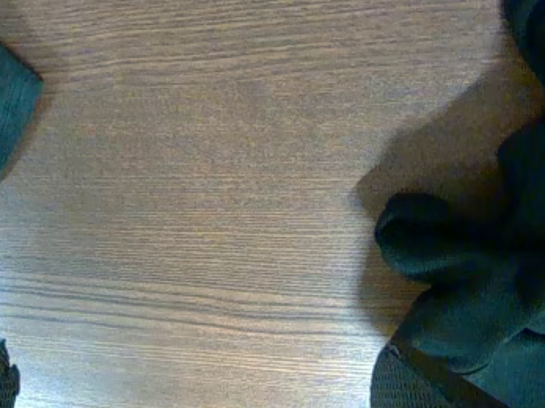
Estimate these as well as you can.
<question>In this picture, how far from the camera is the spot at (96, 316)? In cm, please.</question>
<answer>36.2</answer>
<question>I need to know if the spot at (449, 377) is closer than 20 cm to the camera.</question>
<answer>yes</answer>
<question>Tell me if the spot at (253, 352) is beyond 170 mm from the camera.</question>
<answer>yes</answer>
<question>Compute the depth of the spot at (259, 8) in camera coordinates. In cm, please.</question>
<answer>30.8</answer>
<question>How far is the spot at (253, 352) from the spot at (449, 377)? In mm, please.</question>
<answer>285</answer>
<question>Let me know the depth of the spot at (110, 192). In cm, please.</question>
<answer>34.1</answer>
